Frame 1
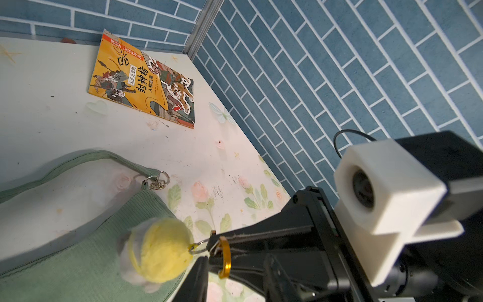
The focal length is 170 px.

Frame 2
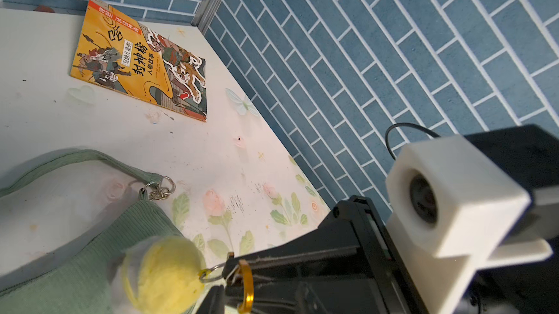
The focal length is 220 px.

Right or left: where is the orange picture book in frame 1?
left
